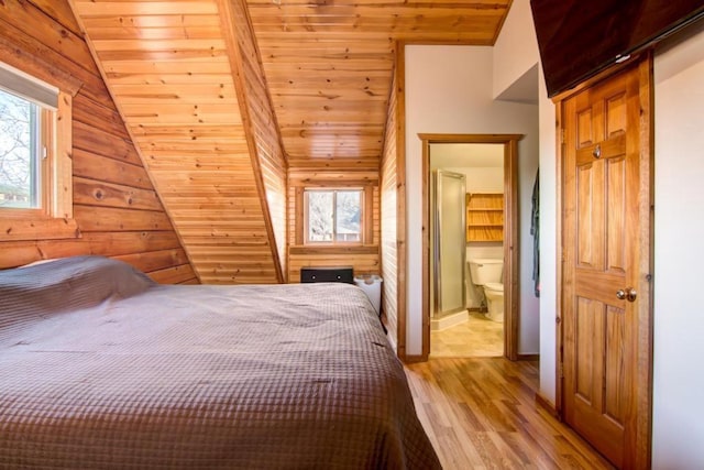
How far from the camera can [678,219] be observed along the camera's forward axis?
138cm

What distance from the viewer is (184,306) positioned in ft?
6.06

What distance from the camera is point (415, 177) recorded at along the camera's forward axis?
2.98 m

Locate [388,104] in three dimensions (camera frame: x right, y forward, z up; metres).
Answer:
(0.37, 3.44, 1.32)

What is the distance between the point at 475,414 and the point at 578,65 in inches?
80.6

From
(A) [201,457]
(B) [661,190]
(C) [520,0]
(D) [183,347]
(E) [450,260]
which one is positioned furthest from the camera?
(E) [450,260]

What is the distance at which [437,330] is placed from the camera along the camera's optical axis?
12.8 feet

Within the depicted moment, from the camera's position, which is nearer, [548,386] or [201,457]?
[201,457]

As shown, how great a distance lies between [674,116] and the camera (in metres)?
1.40

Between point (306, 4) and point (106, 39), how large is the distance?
1.45m

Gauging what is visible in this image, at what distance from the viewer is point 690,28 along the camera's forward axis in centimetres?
132

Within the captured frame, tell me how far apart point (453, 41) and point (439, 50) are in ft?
0.46

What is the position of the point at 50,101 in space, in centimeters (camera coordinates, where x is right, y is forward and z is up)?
(-179, 203, 79)

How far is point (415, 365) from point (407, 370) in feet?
0.39

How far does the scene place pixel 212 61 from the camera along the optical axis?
2.36 meters

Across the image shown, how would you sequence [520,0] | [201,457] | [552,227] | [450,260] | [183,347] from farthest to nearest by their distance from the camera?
[450,260] → [520,0] → [552,227] → [183,347] → [201,457]

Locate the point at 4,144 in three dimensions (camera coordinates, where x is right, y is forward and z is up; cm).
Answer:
(-191, 188, 50)

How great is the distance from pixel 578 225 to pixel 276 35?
8.89ft

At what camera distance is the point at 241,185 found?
3.16 meters

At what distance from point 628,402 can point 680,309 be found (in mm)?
523

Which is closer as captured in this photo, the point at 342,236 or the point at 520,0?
the point at 520,0

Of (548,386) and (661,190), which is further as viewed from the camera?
(548,386)

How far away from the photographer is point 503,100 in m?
3.00
